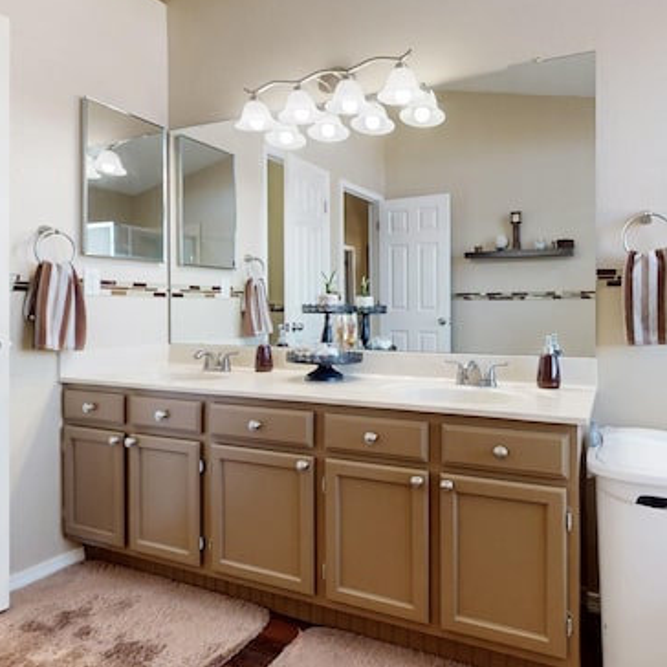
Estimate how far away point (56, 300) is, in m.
2.33
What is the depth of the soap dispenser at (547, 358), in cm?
206.4
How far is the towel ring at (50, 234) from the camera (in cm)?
239.8
